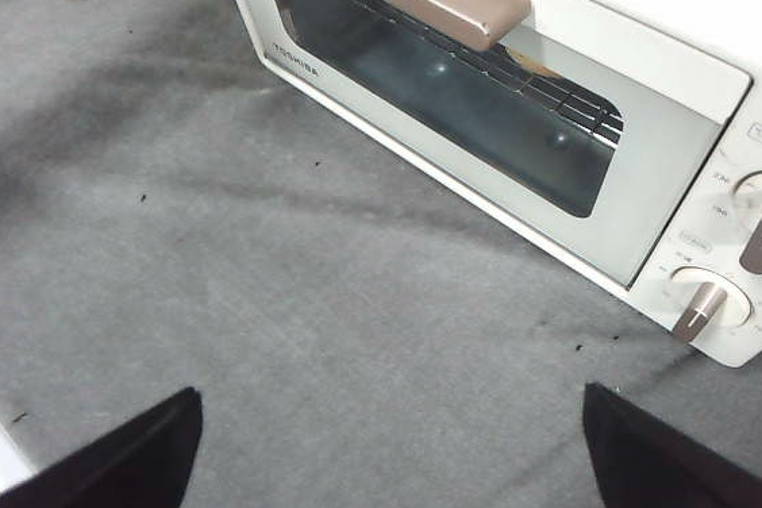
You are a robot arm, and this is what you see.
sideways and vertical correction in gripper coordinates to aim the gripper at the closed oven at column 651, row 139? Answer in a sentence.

To line the gripper up with the closed oven at column 651, row 139 in its own frame, it should move 4.0 inches right and 1.1 inches up.

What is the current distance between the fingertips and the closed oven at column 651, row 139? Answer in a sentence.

From the fingertips, the distance to the closed oven at column 651, row 139 comes to 6.7 inches.

